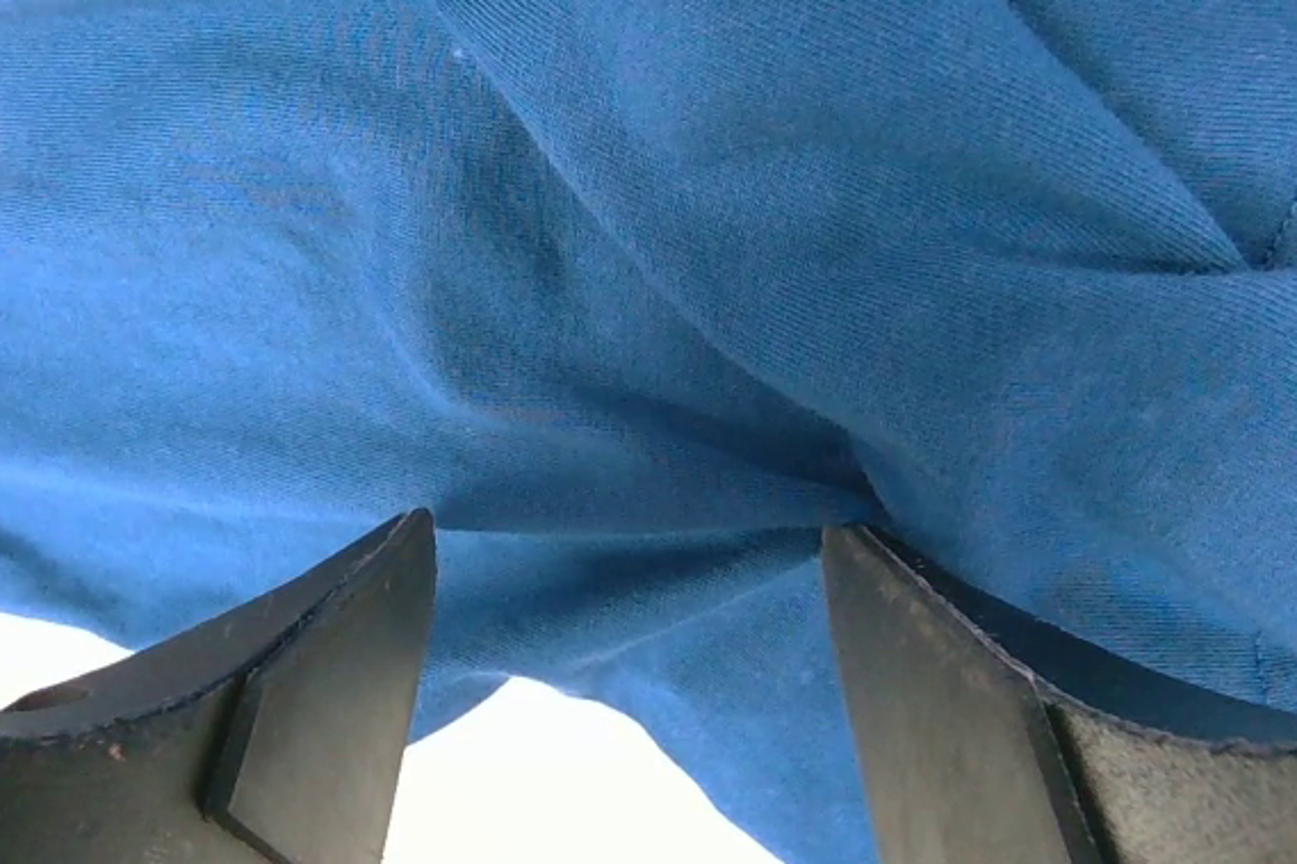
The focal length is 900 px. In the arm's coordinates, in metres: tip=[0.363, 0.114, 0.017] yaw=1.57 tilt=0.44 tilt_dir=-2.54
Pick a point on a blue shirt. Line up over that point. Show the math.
Blue shirt: at (655, 219)
Spot straight below the gripper: (638, 510)
Offset right in the picture ≈ 0.003 m
Offset up in the picture ≈ 0.053 m
Picture right, in the arm's axes = (cos(yaw), sin(yaw)) = (cos(1.57), sin(1.57)) = (0.001, 1.000)
Picture up, in the arm's axes = (-sin(yaw), cos(yaw)) = (-1.000, 0.001)
Move = offset right * picture right + offset up * picture up = 0.003 * (0.001, 1.000) + 0.053 * (-1.000, 0.001) = (-0.053, 0.003) m
New position = tip + move = (0.363, 0.114) + (-0.053, 0.003) = (0.310, 0.117) m
Distance to move = sqrt((-0.053)^2 + 0.003^2) = 0.053 m
Already lined up (within 0.02 m)? 0.053 >= 0.02, so no
